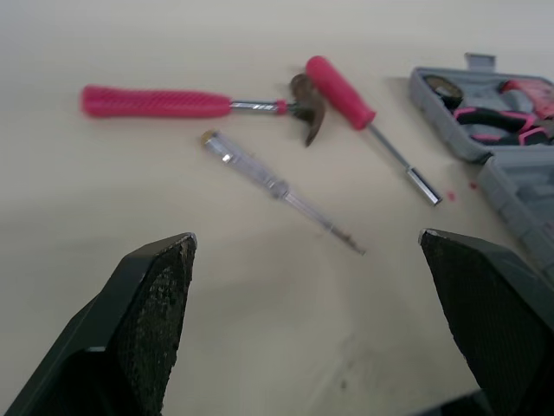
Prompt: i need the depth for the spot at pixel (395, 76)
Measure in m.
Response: 0.333 meters.

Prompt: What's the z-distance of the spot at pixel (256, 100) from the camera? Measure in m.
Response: 0.251 meters.

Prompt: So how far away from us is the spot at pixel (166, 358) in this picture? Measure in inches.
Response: 3.0 inches.

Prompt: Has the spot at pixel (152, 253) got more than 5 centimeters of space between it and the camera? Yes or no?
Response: Yes.

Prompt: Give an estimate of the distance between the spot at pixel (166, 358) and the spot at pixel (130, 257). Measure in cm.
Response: 2.4 centimeters.

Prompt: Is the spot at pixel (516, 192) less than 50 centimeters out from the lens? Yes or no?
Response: Yes.

